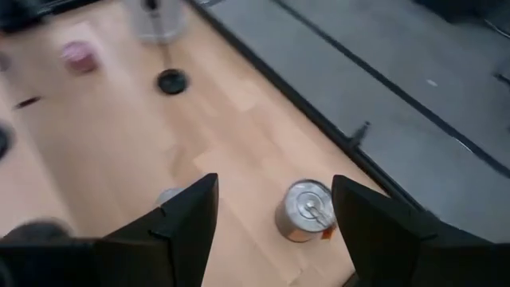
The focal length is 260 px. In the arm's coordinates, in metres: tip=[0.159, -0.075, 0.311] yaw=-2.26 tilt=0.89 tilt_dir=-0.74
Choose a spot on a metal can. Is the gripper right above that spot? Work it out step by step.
Metal can: pixel (307, 209)
Spot straight below the gripper: (247, 263)
Gap right in the picture ≈ 0.078 m
Gap up in the picture ≈ 0.062 m
Picture right, in the arm's axes = (cos(yaw), sin(yaw)) = (cos(-2.26), sin(-2.26)) = (-0.636, -0.772)
Picture up, in the arm's axes = (-sin(yaw), cos(yaw)) = (0.772, -0.636)
Move = gap right × picture right + gap up × picture up = 0.078 × (-0.636, -0.772) + 0.062 × (0.772, -0.636) = (-0.002, -0.100) m
New position = tip + move = (0.159, -0.075) + (-0.002, -0.100) = (0.157, -0.175) m
Length of the move = √((-0.002)² + (-0.100)²) = 0.100 m
Lined up (within 0.02 m)? 0.100 ≥ 0.02, so no
